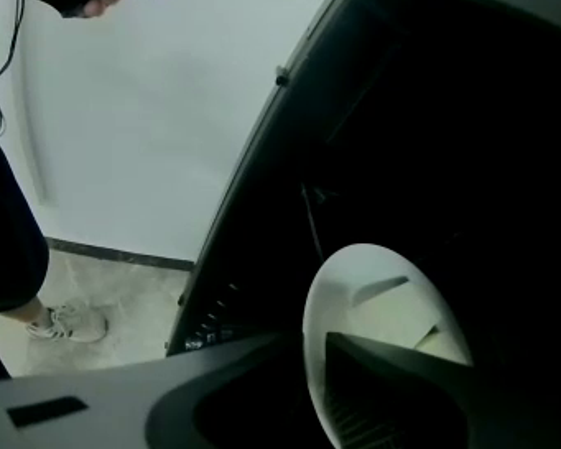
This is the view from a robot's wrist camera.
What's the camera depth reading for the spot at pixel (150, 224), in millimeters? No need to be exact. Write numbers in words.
Seven hundred sixty-five millimetres
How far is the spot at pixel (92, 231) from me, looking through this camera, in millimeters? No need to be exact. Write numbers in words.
Seven hundred sixty-five millimetres
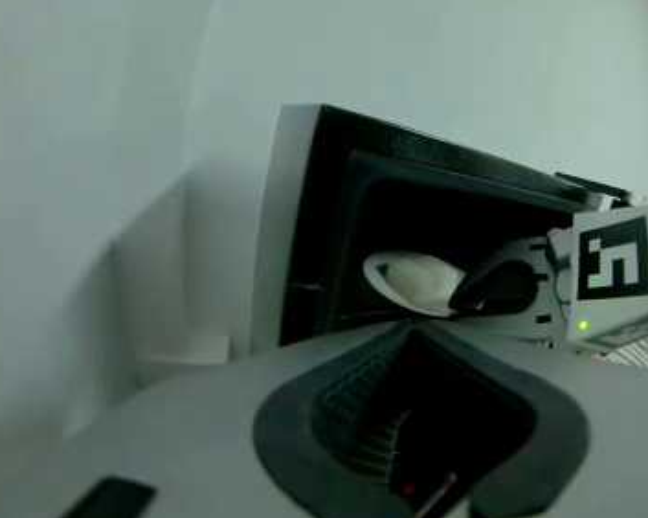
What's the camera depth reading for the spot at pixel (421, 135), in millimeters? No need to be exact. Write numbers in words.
One hundred forty-four millimetres
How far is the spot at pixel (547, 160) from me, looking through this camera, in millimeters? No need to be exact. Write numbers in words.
Seven hundred thirty-five millimetres
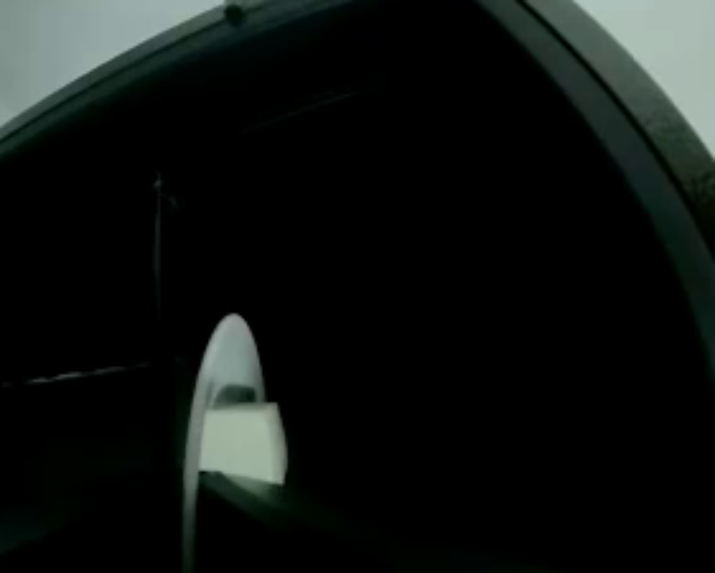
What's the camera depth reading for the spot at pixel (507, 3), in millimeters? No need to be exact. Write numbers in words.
One hundred fifteen millimetres
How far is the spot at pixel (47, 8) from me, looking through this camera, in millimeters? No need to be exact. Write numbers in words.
Two hundred ninety-four millimetres
